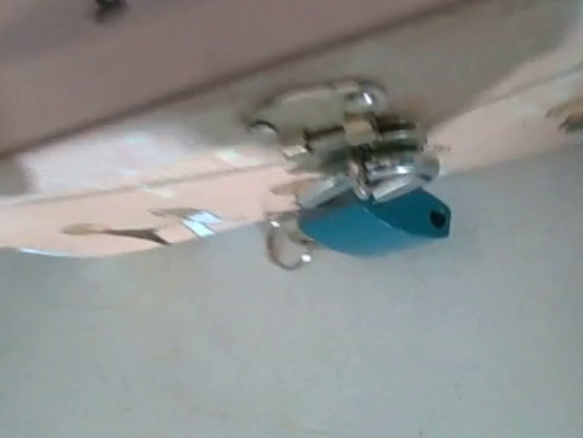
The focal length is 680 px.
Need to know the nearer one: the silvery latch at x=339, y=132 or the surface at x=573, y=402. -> silvery latch at x=339, y=132
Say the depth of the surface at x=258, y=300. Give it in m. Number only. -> 0.18
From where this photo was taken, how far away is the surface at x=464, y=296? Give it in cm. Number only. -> 16
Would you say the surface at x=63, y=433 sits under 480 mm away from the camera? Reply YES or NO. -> YES
